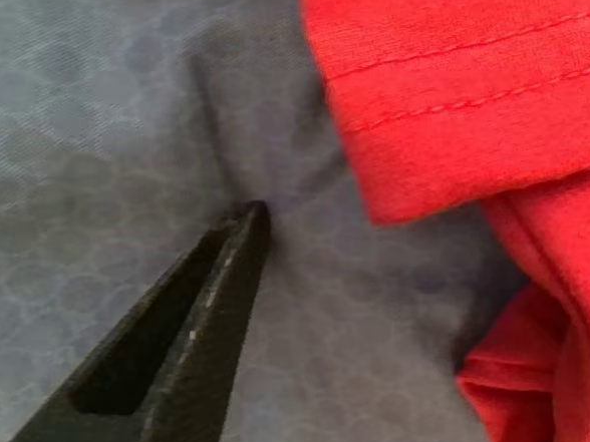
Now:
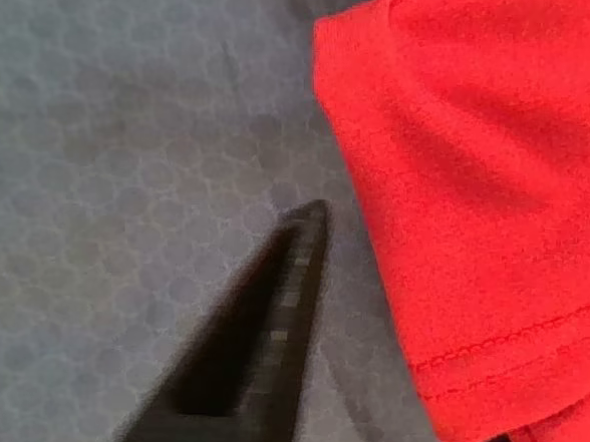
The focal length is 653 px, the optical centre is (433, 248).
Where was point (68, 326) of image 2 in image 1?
out of view
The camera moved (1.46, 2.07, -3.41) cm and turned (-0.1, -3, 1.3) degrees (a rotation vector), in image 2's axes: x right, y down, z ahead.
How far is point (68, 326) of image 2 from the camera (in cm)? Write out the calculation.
Match in image 1: out of view, so can't triangulate
Depth ~ 14.5 cm
